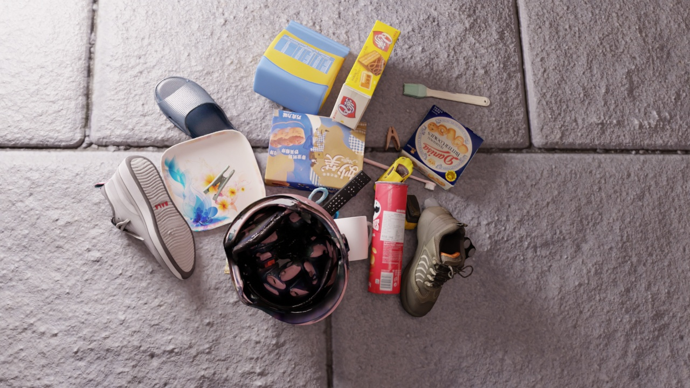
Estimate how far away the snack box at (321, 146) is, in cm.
106.8
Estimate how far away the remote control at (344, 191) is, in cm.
103.1
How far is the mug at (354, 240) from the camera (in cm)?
105.1
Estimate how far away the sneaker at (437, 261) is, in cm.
100.5
